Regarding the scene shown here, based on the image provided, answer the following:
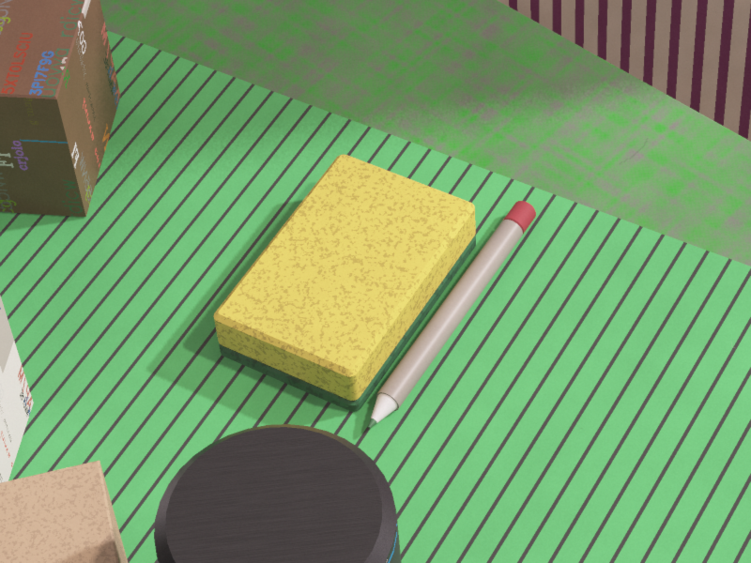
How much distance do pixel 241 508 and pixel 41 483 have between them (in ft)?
0.311

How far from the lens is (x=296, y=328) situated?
2.648 ft

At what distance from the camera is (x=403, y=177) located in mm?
853

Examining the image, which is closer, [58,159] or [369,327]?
[369,327]

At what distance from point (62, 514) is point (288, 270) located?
0.521 ft

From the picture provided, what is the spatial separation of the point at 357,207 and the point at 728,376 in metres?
0.158

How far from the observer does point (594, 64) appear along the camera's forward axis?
923mm

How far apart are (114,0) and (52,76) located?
13.9 centimetres

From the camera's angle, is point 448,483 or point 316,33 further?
point 316,33

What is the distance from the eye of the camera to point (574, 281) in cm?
84.6

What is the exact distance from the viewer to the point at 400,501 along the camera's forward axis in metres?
0.784

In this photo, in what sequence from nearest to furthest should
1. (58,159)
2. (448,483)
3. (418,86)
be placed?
(448,483) < (58,159) < (418,86)

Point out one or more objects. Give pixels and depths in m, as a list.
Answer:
- sponge [346,281]: 0.820 m

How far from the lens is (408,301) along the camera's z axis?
0.815 metres

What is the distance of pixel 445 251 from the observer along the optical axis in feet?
2.726

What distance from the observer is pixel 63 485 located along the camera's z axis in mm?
716

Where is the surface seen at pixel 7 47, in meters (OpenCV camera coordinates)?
(-0.145, -0.092, 0.850)

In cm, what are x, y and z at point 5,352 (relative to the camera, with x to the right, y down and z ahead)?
(-13.5, 2.6, 78.4)
